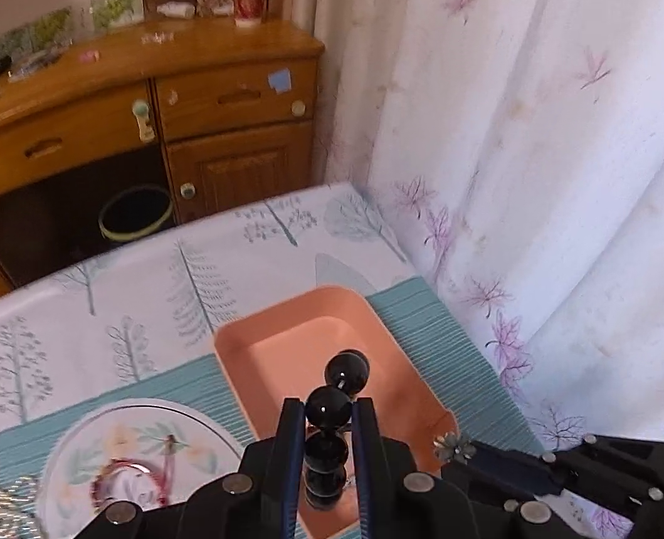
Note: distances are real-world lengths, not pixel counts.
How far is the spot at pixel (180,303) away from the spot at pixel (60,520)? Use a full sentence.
The 3D distance between the spot at pixel (180,303) and the spot at pixel (60,520) comes to 234 mm.
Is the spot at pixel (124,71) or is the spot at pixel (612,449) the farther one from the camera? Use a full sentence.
From the camera's viewpoint, the farther of the spot at pixel (124,71) and the spot at pixel (612,449) is the spot at pixel (124,71).
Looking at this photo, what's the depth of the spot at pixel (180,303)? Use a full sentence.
The distance from the camera to the spot at pixel (180,303) is 349 mm.
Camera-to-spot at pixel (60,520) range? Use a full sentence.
The spot at pixel (60,520) is at a depth of 200 mm.
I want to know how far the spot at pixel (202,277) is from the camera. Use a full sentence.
The depth at the spot at pixel (202,277) is 372 mm.
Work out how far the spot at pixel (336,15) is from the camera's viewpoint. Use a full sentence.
Measured from the camera, the spot at pixel (336,15) is 679 mm away.
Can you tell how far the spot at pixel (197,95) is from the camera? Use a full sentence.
The z-distance from the camera to the spot at pixel (197,95) is 678 mm.
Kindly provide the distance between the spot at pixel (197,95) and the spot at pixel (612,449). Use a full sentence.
A straight line from the spot at pixel (197,95) to the spot at pixel (612,449) would be 804 mm long.
